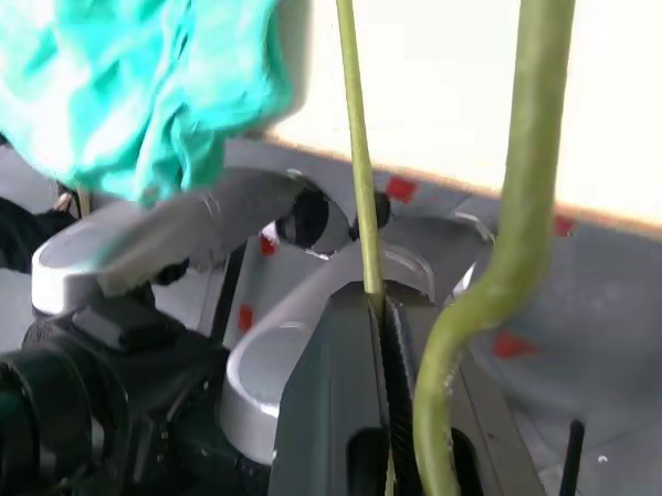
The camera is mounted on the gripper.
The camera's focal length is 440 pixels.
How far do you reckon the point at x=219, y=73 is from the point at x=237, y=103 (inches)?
Roughly 0.5 in.

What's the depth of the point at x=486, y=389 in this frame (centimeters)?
Roughly 6.5 cm.

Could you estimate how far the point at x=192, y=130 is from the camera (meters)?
Roughly 0.169 m.

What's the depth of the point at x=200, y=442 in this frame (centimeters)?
Roughly 25.8 cm.

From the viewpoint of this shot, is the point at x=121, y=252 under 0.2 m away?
No.

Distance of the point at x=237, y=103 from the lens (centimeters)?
Roughly 15.7 cm.

